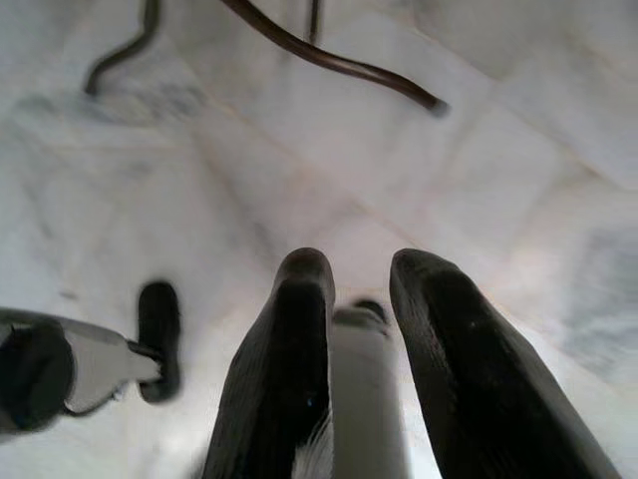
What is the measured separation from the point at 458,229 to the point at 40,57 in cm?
93.7

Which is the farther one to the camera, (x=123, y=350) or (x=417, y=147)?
(x=417, y=147)

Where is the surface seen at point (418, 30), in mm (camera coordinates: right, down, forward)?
(171, -363, 696)

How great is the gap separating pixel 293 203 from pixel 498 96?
1.263 feet

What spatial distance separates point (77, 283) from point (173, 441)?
329 mm

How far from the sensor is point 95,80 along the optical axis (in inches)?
29.87

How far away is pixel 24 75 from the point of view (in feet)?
2.833

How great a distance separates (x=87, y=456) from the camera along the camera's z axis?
27.05 inches

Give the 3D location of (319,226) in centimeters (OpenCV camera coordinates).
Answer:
(-0.1, -2.0, 67.5)

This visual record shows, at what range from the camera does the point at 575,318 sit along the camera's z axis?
0.605 m

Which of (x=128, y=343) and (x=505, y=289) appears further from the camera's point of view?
(x=505, y=289)

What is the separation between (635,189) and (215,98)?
71.4 cm

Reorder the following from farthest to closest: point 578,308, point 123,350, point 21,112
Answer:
1. point 21,112
2. point 578,308
3. point 123,350

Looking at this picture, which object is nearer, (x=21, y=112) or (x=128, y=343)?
(x=128, y=343)

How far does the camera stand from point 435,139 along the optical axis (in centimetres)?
66.6

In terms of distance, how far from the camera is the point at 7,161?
33.01 inches

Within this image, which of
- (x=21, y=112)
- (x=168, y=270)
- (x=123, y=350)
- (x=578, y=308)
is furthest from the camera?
(x=21, y=112)

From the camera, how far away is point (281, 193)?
68.8 centimetres

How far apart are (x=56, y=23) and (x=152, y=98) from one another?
1.070 feet

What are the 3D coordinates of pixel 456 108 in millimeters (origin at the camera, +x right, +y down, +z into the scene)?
(227, -217, 667)

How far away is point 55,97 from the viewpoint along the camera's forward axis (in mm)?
845

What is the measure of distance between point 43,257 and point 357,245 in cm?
59.4

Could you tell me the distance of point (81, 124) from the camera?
0.821 meters
